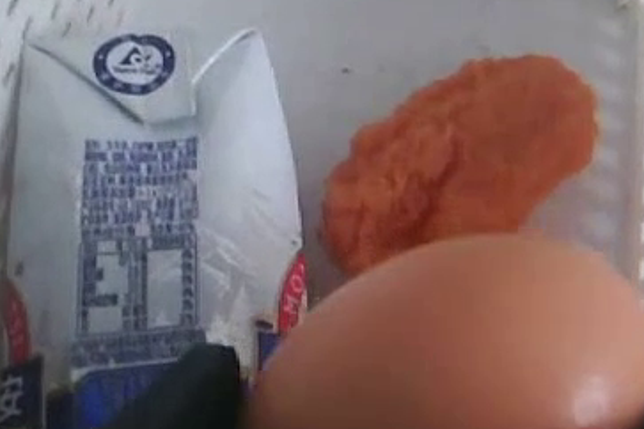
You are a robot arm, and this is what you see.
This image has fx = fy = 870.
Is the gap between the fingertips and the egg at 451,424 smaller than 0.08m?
Yes
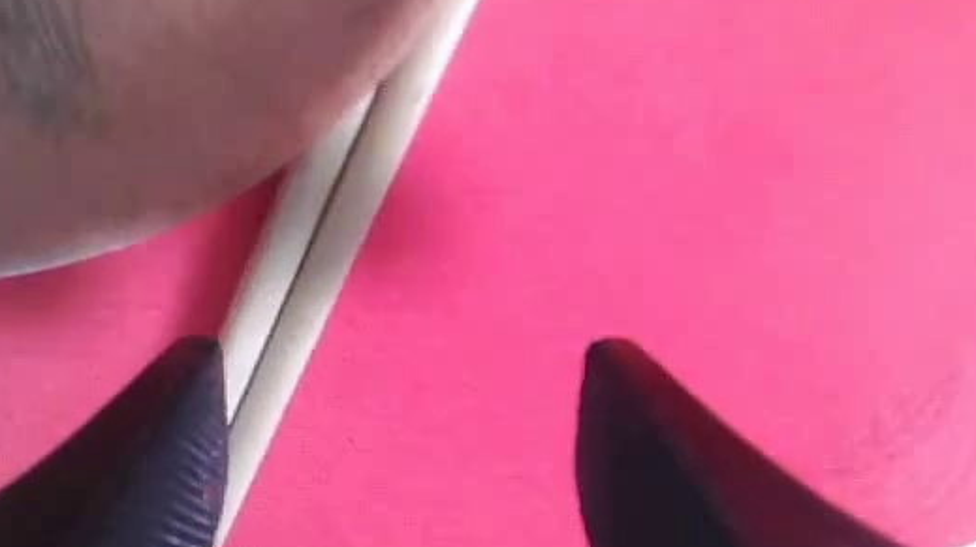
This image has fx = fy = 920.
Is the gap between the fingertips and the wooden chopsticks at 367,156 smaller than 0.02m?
No
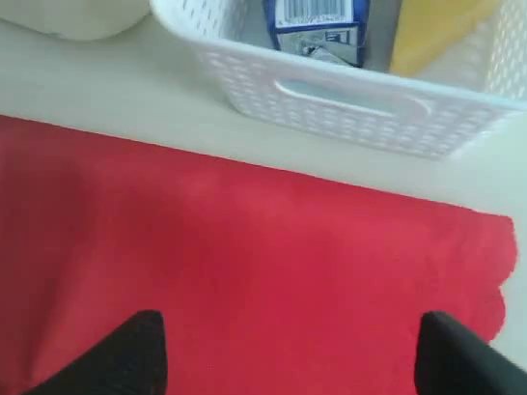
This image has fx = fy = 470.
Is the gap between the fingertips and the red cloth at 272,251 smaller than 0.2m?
Yes
